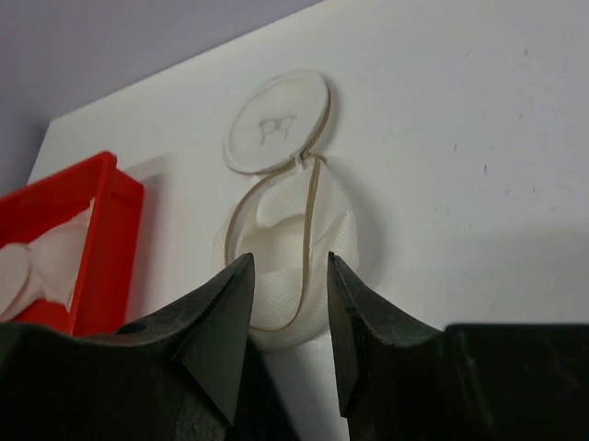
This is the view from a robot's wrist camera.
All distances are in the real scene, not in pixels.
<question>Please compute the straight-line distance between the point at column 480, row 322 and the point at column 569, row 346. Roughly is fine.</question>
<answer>about 289 millimeters</answer>
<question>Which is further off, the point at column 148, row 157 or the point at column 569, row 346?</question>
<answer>the point at column 148, row 157</answer>
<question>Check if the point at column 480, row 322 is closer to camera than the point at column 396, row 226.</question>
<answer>yes</answer>
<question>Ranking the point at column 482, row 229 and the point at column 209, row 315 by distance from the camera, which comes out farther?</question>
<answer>the point at column 482, row 229</answer>
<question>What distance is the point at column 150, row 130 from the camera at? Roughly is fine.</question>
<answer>about 601 millimeters</answer>
